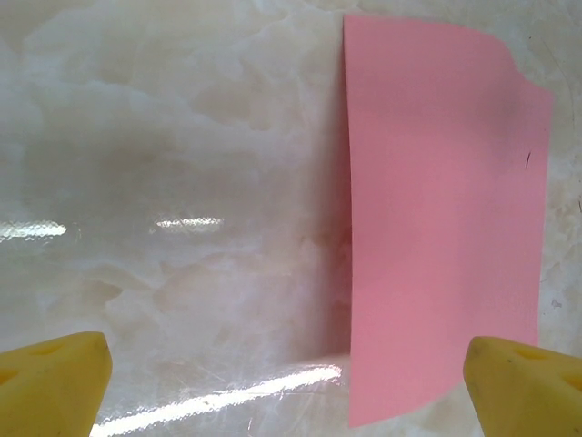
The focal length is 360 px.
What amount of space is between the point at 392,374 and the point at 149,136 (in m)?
0.171

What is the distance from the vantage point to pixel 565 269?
26.9cm

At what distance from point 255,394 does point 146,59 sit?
0.482 ft

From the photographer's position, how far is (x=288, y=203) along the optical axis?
0.164 metres

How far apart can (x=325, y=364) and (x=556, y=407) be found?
4.79 inches

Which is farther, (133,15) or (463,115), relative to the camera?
(463,115)

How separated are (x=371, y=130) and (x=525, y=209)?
0.141 meters

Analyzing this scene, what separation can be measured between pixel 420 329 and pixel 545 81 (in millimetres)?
198

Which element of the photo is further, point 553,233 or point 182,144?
point 553,233

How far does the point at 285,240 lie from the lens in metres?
0.164

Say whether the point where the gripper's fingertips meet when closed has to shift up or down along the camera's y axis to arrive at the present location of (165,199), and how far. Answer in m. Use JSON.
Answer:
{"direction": "up", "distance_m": 0.043}

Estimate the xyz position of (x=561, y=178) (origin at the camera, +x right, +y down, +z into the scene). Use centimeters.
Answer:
(20.5, -3.2, 26.3)

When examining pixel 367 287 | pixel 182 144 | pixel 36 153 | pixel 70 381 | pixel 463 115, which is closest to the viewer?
pixel 70 381

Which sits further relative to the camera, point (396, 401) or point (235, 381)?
point (396, 401)

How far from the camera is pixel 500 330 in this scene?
0.774 ft

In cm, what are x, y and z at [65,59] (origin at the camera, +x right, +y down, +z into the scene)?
(-7.7, -5.7, 12.4)

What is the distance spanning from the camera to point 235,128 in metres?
0.152

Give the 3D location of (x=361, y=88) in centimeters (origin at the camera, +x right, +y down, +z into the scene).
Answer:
(3.9, -6.7, 18.0)

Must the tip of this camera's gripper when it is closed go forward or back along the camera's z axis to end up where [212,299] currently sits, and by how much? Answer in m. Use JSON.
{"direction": "forward", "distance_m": 0.057}

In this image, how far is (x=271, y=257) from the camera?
0.530 ft

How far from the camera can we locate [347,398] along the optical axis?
183 millimetres

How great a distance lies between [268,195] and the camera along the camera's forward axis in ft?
0.525

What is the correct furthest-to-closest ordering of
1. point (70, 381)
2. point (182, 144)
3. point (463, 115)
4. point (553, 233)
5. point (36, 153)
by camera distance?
point (553, 233), point (463, 115), point (182, 144), point (36, 153), point (70, 381)

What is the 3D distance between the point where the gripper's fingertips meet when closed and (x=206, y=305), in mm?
65

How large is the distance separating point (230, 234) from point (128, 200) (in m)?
0.042

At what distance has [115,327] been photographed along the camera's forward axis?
0.440 ft

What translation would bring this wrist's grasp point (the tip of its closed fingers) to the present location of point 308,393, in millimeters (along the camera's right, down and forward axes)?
(11, 49, 79)
